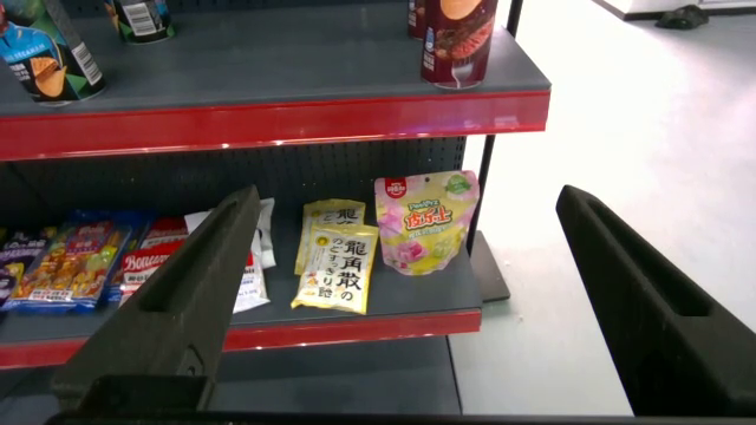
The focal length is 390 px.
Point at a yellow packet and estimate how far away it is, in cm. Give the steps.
Position in the image: (334, 281)
Endpoints: (306, 263), (369, 272)
Span in the image = sqrt((369 - 306)^2 + (272 - 263)^2) = 64 px
Physical span: about 12.1 cm
Distance from the camera = focal length * physical span / span in the image = 390 * 12.1 / 64 = 73.7 cm
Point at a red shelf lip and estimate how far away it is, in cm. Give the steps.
Position in the image: (40, 136)
Endpoints: (274, 103), (276, 144)
Span in the image = sqrt((276 - 274)^2 + (144 - 103)^2) = 41 px
Physical span: about 4.0 cm
Distance from the camera = focal length * physical span / span in the image = 390 * 4.0 / 41 = 38.0 cm
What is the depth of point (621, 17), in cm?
328.7
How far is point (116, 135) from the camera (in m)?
0.384
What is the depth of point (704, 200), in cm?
183.4
